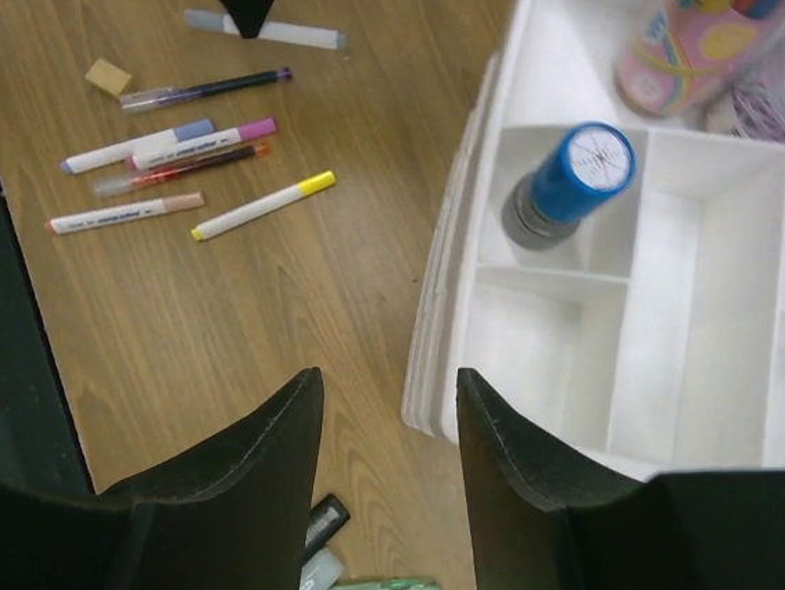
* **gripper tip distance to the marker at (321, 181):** 0.329 m.
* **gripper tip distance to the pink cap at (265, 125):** 0.364 m.
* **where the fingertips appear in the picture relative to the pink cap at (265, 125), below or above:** Below.
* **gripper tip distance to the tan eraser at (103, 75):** 0.437 m.
